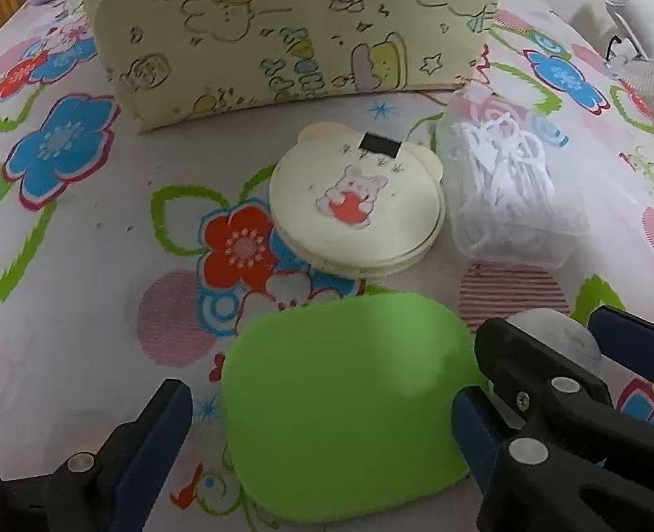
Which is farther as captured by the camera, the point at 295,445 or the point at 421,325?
the point at 421,325

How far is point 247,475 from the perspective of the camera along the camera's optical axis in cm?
10.5

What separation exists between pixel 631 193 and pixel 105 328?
11.83 inches

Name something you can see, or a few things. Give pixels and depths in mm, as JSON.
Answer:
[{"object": "cream bear-shaped round case", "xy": [354, 200], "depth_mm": 155}, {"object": "green rounded case", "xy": [346, 407], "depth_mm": 118}, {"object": "yellow cartoon-print fabric storage box", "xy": [295, 24], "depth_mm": 147}, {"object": "flowered cloth", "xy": [63, 232], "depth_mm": 150}]

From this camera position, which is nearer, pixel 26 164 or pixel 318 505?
pixel 318 505

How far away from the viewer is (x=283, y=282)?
146 millimetres

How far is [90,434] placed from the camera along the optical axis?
111 millimetres

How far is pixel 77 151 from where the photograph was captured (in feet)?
0.57

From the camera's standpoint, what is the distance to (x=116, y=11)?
11.2 cm

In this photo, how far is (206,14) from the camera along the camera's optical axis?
0.429 ft

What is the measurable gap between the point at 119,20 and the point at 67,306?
121 mm

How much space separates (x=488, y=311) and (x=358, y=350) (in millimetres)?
58

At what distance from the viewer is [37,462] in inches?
4.03

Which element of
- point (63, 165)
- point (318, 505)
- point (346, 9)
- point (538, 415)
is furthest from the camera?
point (63, 165)

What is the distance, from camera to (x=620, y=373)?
13.4cm

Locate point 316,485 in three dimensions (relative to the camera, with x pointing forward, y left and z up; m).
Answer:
(0.105, 0.003, -0.068)

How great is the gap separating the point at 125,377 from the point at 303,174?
10.8 cm

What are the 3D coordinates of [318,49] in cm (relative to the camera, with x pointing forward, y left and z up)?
(16.3, 0.4, 10.3)
